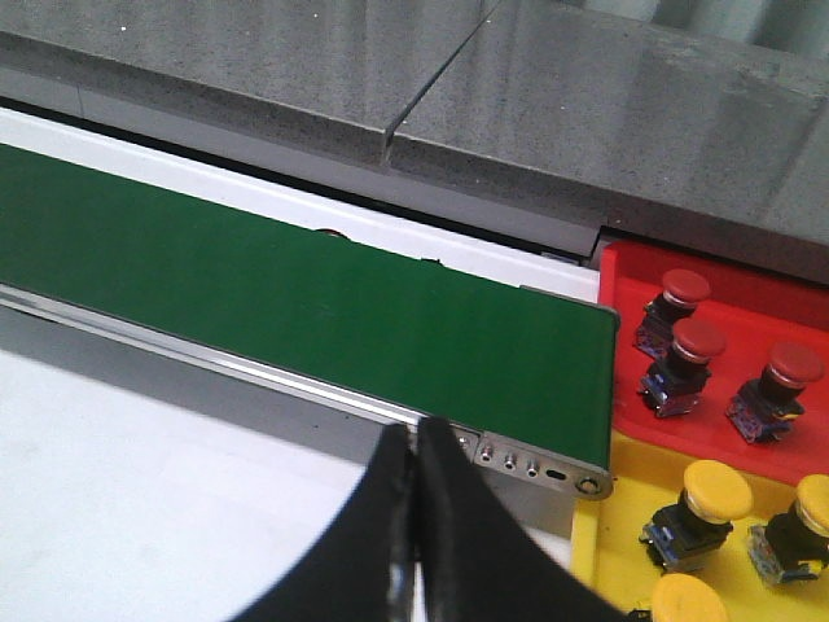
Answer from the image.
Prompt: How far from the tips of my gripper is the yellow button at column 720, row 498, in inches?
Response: That's about 12 in.

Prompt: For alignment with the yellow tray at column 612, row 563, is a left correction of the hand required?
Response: no

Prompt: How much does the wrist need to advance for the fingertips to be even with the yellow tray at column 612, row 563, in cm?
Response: That'd be 22 cm.

